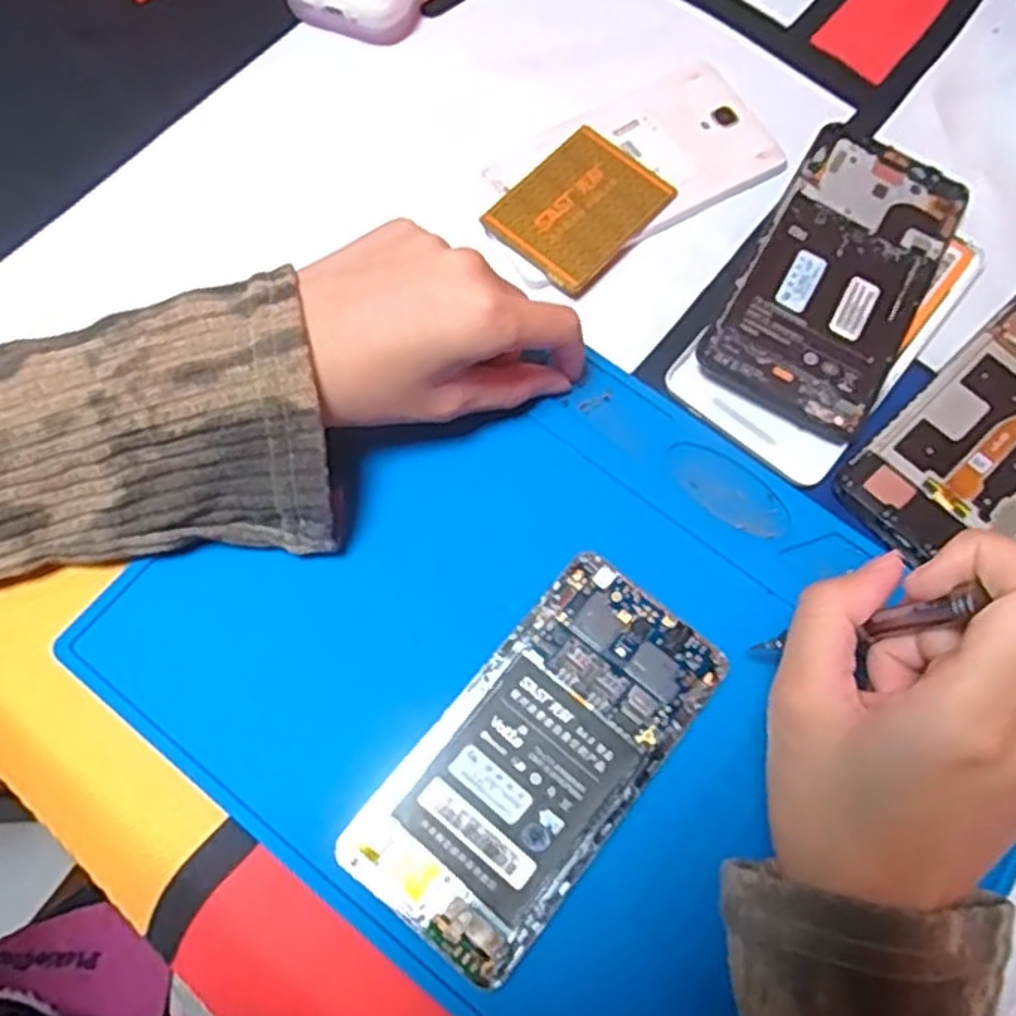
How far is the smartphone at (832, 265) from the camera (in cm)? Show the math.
Opposite edges: (901, 152), (765, 409)
Actual span parallel to the image plane: about 12.8 cm
Apparent span = sqrt((901 - 765)^2 + (409 - 152)^2) = 291 px
Focal length: about 860 px
Depth = focal length * actual span / apparent span = 860 * 12.8 / 291 = 37.8 cm
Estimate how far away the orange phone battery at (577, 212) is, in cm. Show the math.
Opposite edges: (626, 151), (525, 260)
Actual span parallel to the image plane: about 6.7 cm
Apparent span = sqrt((626 - 525)^2 + (260 - 151)^2) = 149 px
Depth = focal length * actual span / apparent span = 860 * 6.7 / 149 = 38.7 cm
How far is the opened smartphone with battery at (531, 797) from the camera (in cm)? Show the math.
Opposite edges: (666, 607), (410, 926)
Actual span parallel to the image plane: about 14.6 cm
Apparent span = sqrt((666 - 410)^2 + (926 - 607)^2) = 409 px
Depth = focal length * actual span / apparent span = 860 * 14.6 / 409 = 30.7 cm
